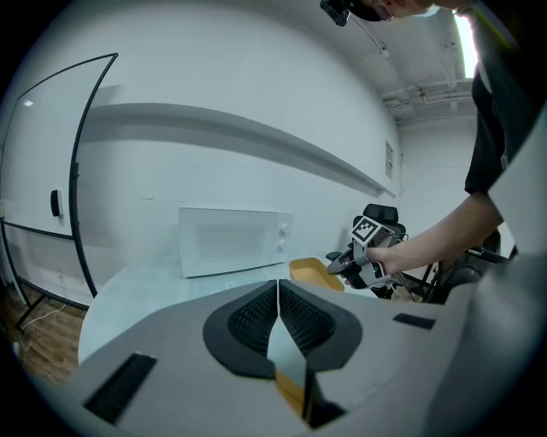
Q: Given the surface at 197,175 and the surface at 208,274, return the one farther from the camera.
A: surface at 197,175
Q: Given the surface at 298,183 and the surface at 373,189, return the one farther from the camera.
A: surface at 373,189
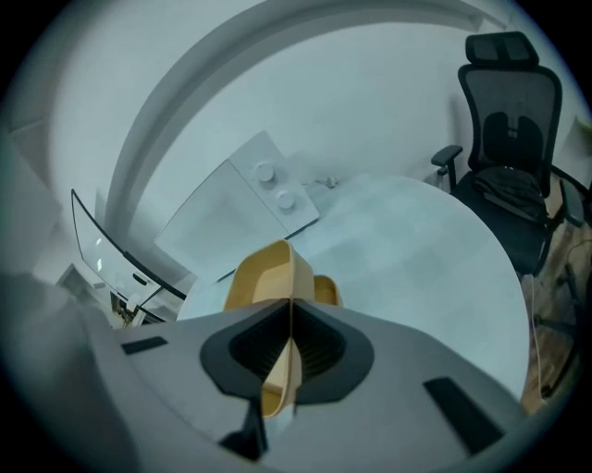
Q: Given the surface at 297,172 and the surface at 361,245, return the one farther from the camera.
A: surface at 297,172
Q: Given the surface at 356,117 and the surface at 333,198, return the one farther from the camera.
A: surface at 356,117
